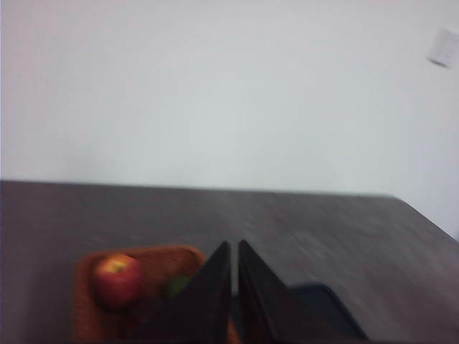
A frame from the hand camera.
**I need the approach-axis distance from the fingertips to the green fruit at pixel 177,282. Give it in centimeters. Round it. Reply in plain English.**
Looking down the gripper's axis, the fingertips are behind the green fruit at pixel 177,282 by 30 centimeters.

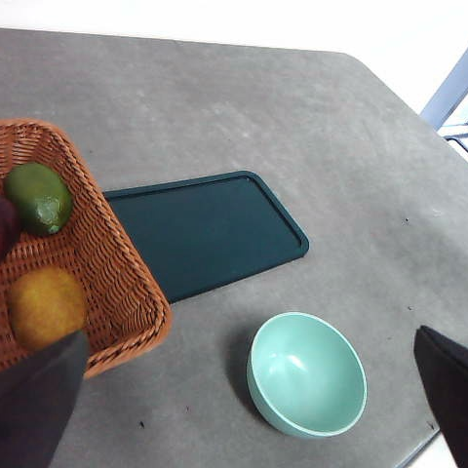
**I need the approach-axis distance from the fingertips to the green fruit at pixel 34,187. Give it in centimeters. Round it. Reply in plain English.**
Looking down the gripper's axis, the fingertips are behind the green fruit at pixel 34,187 by 31 centimeters.

